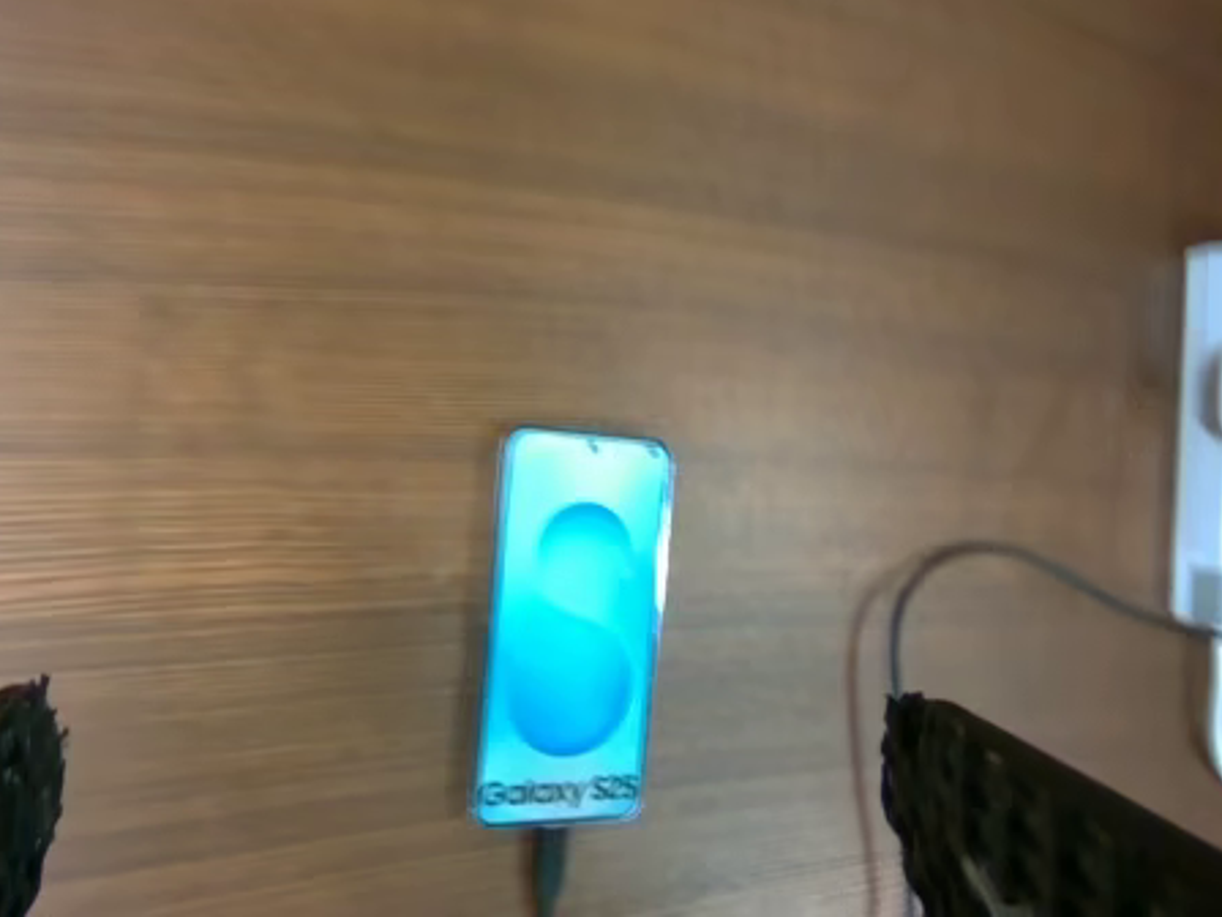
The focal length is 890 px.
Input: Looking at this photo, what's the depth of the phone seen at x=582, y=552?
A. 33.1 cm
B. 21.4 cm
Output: A
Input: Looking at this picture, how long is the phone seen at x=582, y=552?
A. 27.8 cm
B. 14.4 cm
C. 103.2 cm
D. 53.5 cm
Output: B
